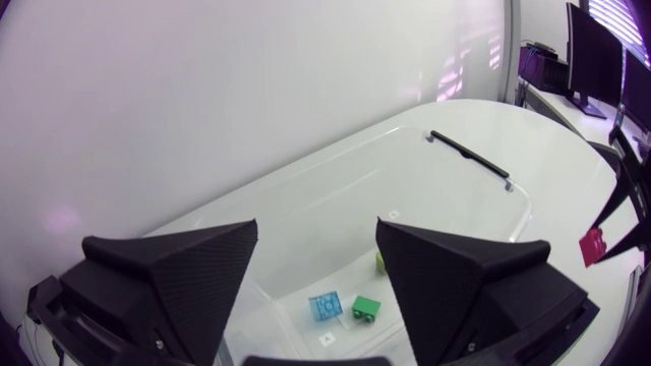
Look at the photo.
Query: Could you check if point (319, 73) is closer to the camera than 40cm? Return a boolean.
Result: false
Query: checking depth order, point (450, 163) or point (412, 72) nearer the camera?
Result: point (450, 163)
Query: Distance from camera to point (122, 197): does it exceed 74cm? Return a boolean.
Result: false
